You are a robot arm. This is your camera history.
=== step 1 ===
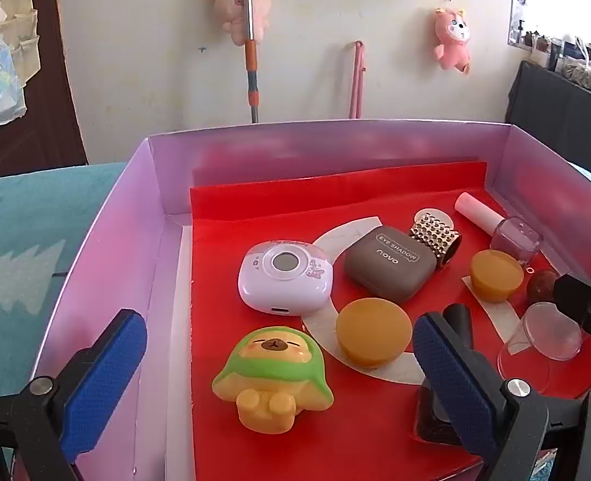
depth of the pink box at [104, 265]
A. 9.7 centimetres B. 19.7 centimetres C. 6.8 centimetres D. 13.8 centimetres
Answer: D.
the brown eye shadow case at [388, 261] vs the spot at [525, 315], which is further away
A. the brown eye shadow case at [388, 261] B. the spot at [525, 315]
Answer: A.
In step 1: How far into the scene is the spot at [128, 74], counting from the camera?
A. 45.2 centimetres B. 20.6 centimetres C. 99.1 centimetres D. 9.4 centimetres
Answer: C.
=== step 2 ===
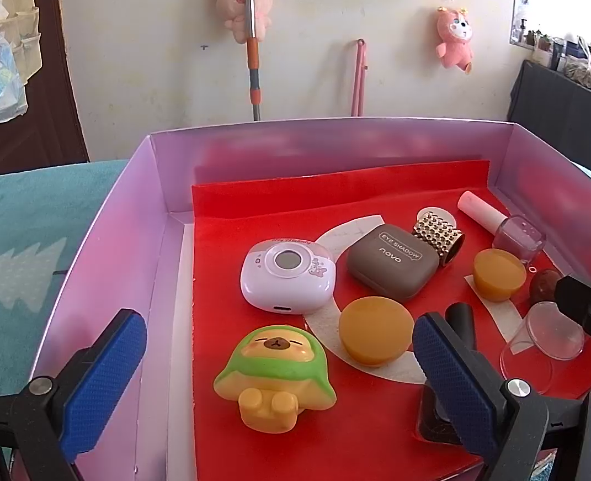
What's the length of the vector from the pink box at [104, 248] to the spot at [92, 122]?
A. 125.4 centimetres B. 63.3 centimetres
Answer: A.
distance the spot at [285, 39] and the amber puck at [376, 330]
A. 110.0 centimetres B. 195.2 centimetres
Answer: A.
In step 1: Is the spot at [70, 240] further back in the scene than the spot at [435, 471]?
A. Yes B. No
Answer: A.
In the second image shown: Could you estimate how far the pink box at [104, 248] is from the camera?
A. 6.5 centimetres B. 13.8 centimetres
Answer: B.
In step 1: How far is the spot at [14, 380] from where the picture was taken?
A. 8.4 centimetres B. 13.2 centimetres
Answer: B.
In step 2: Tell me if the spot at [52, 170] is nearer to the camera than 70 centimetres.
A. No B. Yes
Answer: B.
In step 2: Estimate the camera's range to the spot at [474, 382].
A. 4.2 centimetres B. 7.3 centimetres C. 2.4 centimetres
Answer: B.
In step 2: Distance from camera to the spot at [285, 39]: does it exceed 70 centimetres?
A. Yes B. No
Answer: A.
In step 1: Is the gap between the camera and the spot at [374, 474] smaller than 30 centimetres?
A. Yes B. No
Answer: A.
